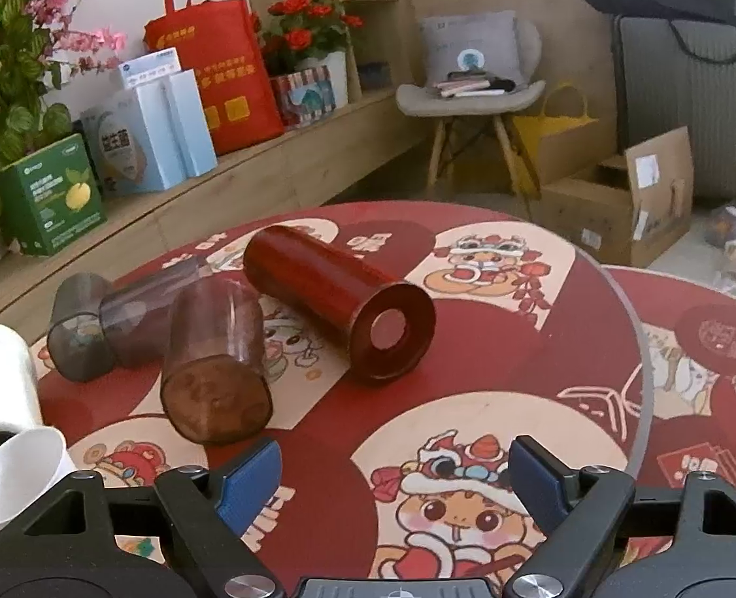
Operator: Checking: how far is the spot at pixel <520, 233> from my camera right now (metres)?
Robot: approximately 0.45 metres
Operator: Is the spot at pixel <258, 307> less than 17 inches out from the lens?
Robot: yes
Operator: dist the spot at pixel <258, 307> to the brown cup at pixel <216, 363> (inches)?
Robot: approximately 3 inches
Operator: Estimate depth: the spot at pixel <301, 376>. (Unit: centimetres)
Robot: approximately 31 centimetres
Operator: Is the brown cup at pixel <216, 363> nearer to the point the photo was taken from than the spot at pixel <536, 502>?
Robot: no
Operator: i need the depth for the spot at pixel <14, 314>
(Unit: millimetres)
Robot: approximately 678 millimetres
